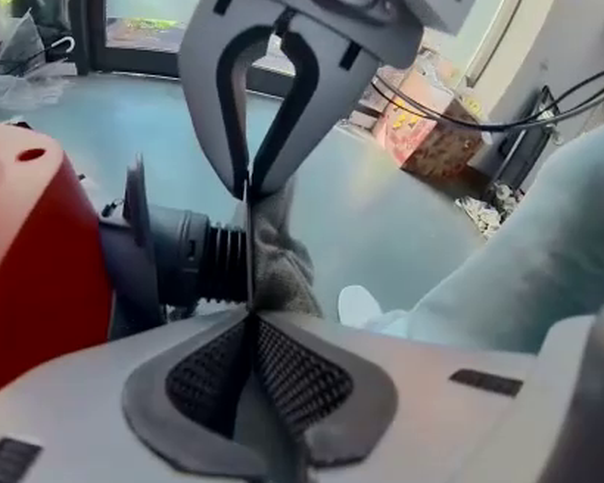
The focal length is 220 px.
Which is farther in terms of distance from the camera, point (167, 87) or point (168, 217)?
point (167, 87)

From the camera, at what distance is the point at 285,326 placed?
0.308 ft

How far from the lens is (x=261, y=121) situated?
951 millimetres

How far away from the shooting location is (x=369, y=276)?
0.69 m

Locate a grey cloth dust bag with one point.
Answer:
(283, 261)

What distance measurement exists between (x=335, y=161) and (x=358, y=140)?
1.311 feet

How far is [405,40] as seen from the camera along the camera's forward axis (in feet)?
0.27

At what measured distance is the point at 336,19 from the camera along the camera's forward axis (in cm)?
7.2

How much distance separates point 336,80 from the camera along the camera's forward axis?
0.304ft

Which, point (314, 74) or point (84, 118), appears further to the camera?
point (84, 118)

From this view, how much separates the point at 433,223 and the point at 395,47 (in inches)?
45.84

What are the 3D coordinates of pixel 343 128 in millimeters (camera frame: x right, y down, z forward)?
(281, -680, 1285)

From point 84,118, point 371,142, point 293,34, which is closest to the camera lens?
point 293,34

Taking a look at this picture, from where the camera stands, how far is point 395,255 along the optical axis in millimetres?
795

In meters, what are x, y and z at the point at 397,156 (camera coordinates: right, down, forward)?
(0.592, -0.493, 1.290)

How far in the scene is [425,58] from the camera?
1.13 metres

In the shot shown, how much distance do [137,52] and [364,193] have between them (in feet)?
4.52

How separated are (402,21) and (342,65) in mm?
38
